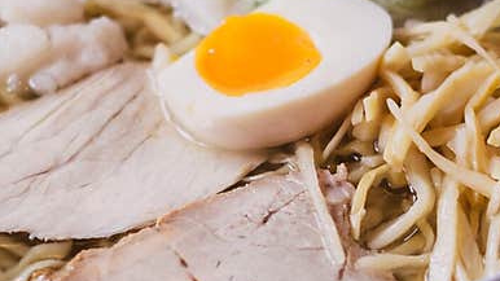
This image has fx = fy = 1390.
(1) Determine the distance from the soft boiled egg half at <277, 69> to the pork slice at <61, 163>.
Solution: Around 58 mm.
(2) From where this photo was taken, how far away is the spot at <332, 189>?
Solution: Around 327 mm.
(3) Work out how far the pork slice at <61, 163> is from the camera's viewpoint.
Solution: Around 339 mm.
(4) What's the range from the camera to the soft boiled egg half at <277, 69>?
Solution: Around 340 mm.
